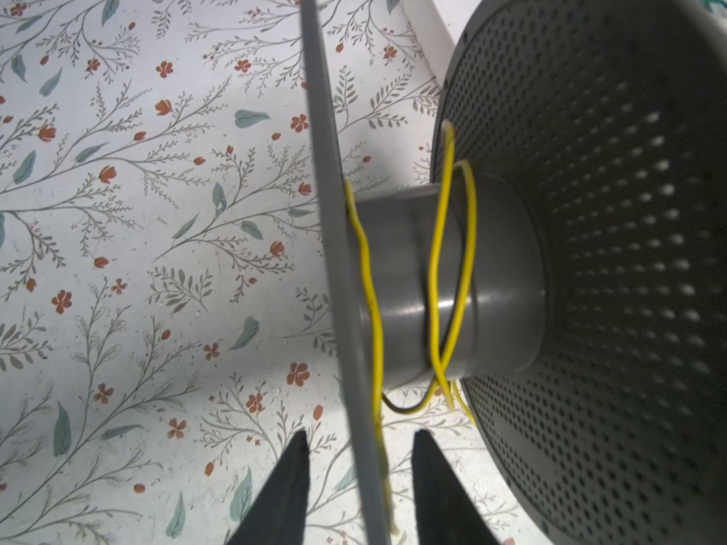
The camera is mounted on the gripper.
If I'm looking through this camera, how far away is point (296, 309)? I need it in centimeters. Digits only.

24.0

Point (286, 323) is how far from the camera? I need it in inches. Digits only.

9.4

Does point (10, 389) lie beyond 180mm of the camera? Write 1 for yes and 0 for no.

1

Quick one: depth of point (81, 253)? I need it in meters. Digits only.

0.251

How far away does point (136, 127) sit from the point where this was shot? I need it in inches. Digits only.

10.9

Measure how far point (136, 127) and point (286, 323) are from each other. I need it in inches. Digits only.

8.6

